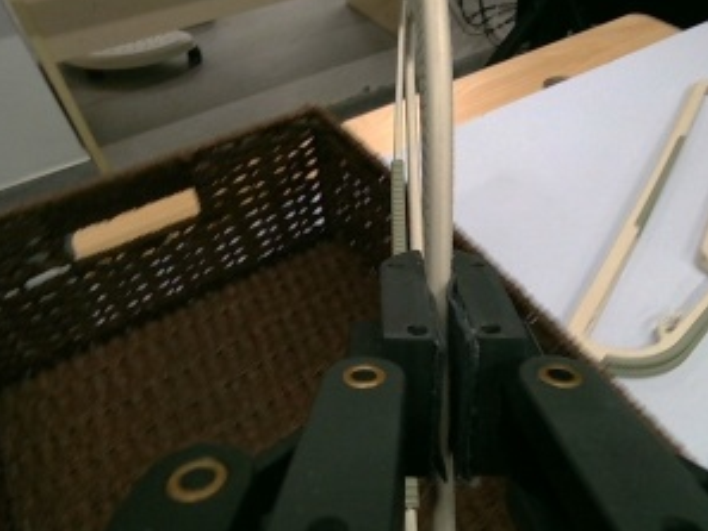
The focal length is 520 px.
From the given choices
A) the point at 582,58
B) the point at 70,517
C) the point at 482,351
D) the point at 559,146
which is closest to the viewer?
the point at 482,351

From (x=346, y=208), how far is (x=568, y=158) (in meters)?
0.247

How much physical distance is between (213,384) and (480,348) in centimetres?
28.7

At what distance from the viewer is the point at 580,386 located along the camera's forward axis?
0.068 metres

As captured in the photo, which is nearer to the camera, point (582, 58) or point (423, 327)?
point (423, 327)

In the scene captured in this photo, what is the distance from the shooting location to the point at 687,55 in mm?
601

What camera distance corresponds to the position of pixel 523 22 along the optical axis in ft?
5.053

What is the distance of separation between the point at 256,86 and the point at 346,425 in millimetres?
1805

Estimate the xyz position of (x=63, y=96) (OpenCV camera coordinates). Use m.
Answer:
(-0.704, -0.411, 1.284)

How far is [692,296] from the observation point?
372 millimetres

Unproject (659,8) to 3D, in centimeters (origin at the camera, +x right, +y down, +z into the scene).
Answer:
(73.4, -61.9, 119.7)

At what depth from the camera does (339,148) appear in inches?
12.98

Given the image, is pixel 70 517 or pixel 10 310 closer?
pixel 70 517

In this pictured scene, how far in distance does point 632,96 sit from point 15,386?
62.0 cm

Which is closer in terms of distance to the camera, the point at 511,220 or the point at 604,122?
the point at 511,220

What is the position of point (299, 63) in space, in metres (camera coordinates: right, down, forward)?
(-0.190, -0.711, 1.824)

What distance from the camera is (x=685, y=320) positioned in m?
0.350

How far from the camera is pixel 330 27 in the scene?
1.999 m

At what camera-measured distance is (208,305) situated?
0.376 m

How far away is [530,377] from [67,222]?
300mm

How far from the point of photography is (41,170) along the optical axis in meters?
1.342

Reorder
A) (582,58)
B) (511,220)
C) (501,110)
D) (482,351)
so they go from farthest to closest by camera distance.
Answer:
1. (582,58)
2. (501,110)
3. (511,220)
4. (482,351)

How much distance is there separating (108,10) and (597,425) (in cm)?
146.5
